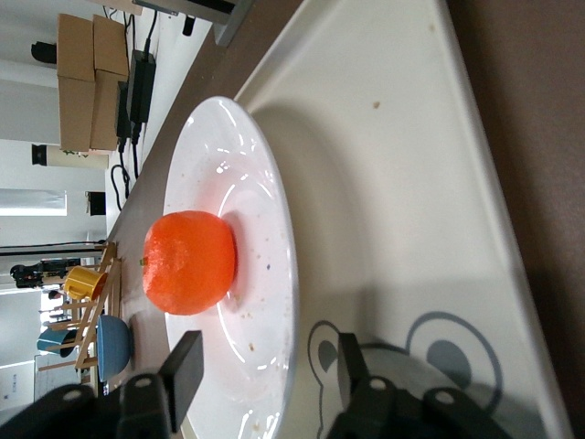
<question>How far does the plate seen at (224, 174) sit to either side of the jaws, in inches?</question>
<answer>1.6 inches to the left</answer>
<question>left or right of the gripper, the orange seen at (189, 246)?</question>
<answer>Left</answer>
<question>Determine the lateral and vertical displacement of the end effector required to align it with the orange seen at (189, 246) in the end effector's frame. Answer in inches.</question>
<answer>2.3 inches to the left, 1.4 inches up</answer>
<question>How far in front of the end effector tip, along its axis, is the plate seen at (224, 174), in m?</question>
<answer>0.108 metres</answer>
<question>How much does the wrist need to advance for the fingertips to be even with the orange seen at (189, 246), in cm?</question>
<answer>7.3 centimetres</answer>
